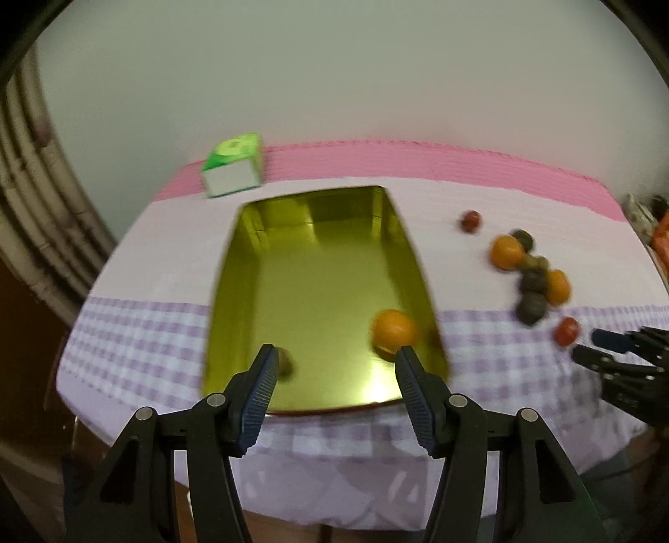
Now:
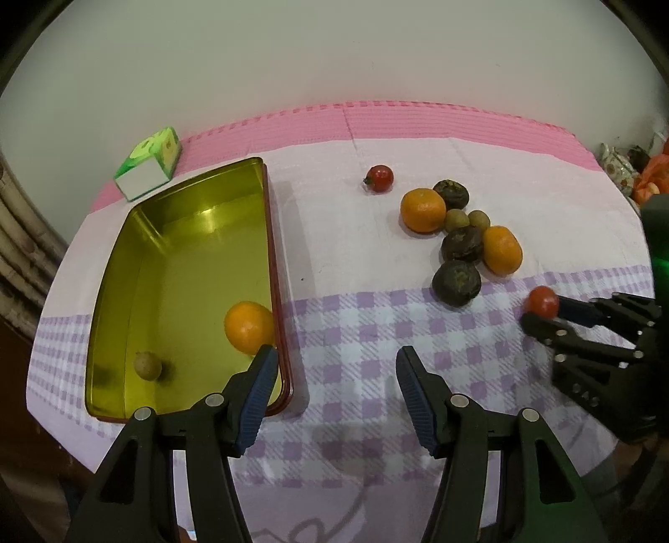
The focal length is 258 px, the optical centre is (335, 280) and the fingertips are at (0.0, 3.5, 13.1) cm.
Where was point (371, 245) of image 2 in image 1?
[469, 275]
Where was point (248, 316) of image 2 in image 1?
[398, 321]
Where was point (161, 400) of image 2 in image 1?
[281, 395]
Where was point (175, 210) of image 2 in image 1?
[284, 216]
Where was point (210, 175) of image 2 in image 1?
[331, 193]
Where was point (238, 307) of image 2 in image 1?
[388, 313]
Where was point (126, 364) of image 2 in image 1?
[228, 359]
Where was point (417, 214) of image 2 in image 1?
[505, 255]
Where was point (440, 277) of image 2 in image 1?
[522, 303]
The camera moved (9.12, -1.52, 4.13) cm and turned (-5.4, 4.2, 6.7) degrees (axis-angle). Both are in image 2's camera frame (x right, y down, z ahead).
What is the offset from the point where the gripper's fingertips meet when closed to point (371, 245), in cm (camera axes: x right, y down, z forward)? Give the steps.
Same point in image 1: (469, 275)
Lens distortion: too large to triangulate
Estimated depth ≈ 21.4 cm
Right of the camera = (x − centre x) × depth / focal length = (371 − 335) × 21.4 / 258 = 3.0 cm
Down from the camera = (y − centre y) × depth / focal length = (245 − 280) × 21.4 / 258 = -2.9 cm
Offset = (right, down, depth) − fingertips = (3.0, -2.9, 21.4) − (0.0, 3.5, 13.1) = (3.0, -6.4, 8.3) cm
If I closed now, would that point be between the fingertips? no
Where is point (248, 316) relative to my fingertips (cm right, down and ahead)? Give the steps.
Same point in image 1: (398, 321)
Lens distortion: small
With the camera's turn undone = (398, 321) rotated by (5.4, -4.2, -6.7) degrees = (381, 290)
Disparity in x = 381 − 248 = 133 px
Pixels from centre = 381 − 335 = 46 px
Depth = (focal length × move right − pixels from centre × move ahead) / disparity = (258 × 9.12 − 46 × 4.13) / 133 = (2352.96 − 189.98) / 133 = 2162.98 / 133 = 16.3 cm
Right of the camera ≈ -5.7 cm
Down from the camera ≈ 2.4 cm
Offset = (right, down, depth) − fingertips = (-5.7, 2.4, 16.3) − (0.0, 3.5, 13.1) = (-5.7, -1.1, 3.2) cm
If I closed now, would that point be between the fingertips? no
